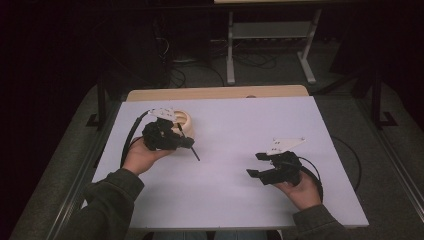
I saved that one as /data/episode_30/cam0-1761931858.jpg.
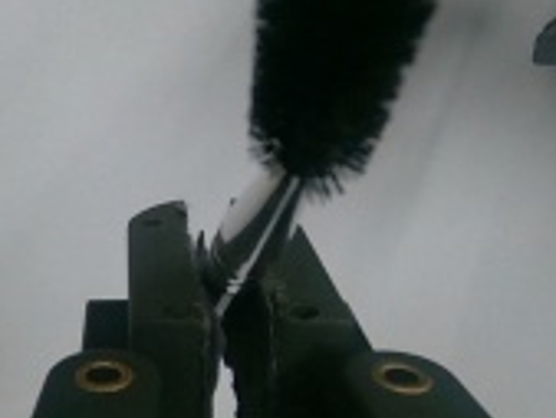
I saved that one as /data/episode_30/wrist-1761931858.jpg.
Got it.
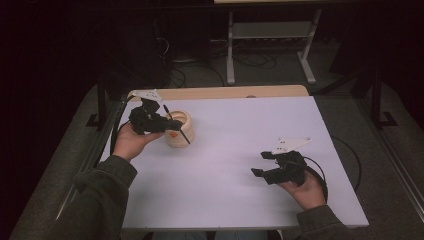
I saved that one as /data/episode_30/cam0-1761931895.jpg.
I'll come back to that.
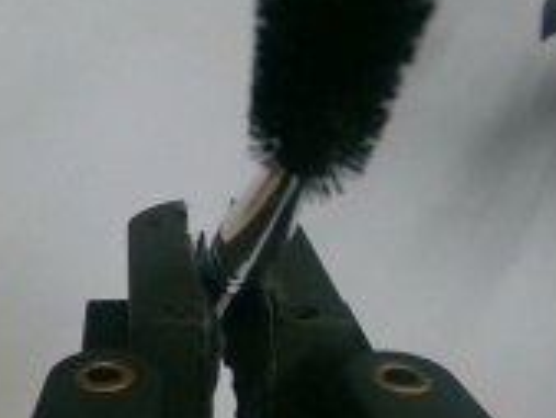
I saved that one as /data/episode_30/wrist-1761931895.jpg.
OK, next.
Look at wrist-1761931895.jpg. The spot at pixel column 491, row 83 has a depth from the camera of 42.1 cm.
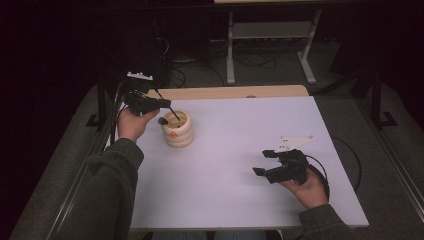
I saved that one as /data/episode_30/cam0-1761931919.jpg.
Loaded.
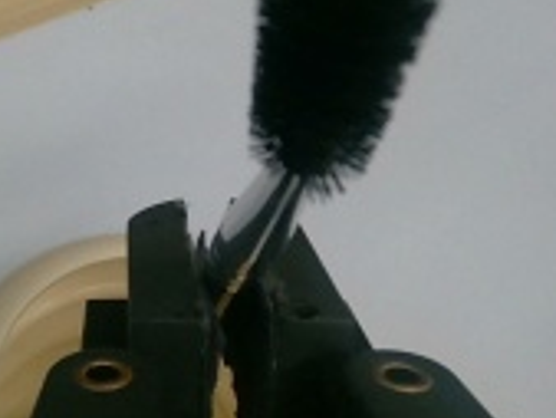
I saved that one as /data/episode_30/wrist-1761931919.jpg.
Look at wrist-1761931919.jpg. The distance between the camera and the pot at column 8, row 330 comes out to 15.9 cm.
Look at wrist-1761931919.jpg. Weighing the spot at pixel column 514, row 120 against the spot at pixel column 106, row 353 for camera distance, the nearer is the spot at pixel column 106, row 353.
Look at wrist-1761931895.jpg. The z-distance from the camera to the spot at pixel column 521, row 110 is 41.8 cm.
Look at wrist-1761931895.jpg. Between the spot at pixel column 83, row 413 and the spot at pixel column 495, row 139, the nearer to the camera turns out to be the spot at pixel column 83, row 413.
